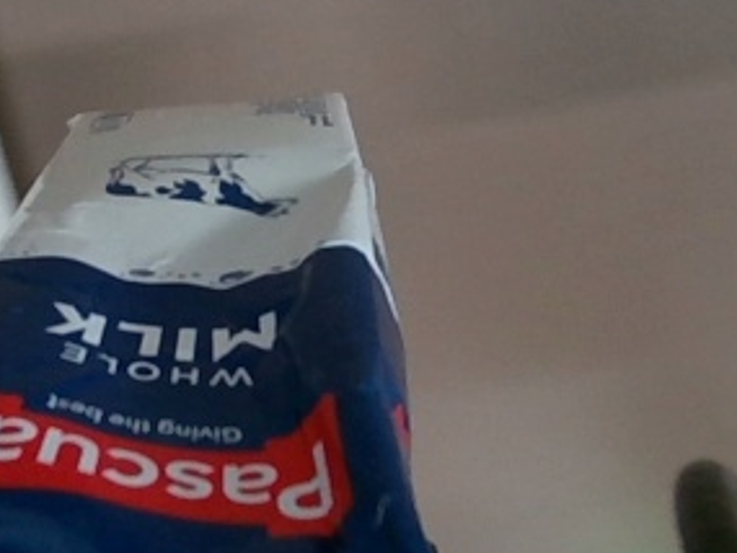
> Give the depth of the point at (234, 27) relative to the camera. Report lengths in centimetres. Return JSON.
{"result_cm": 41.2}
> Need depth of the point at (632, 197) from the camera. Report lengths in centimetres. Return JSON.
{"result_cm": 48.5}
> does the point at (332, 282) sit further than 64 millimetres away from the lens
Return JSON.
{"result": true}
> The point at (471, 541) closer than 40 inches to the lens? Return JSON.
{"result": true}
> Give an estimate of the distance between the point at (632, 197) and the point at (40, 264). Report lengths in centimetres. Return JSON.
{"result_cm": 37.9}
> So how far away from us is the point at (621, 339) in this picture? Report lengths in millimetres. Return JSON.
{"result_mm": 532}
